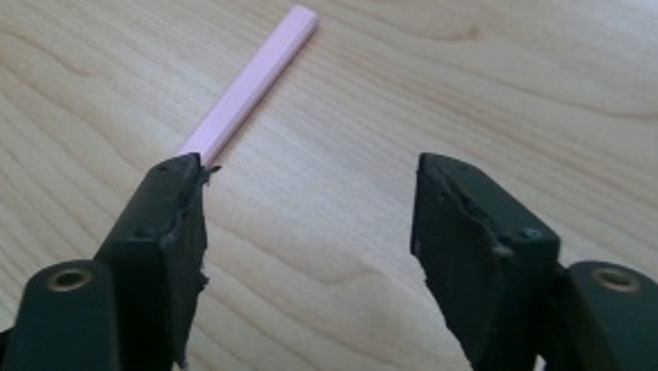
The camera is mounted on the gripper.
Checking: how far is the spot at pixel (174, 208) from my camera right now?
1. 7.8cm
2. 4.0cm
1
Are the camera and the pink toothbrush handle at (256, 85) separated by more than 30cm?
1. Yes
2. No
2
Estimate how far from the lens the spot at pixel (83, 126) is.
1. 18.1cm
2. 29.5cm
1
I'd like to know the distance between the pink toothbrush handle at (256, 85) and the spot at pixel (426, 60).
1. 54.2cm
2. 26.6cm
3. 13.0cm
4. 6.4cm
4
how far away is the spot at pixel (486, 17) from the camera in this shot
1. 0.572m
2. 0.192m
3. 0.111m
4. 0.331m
2
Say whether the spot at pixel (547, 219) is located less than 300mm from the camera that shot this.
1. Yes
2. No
1
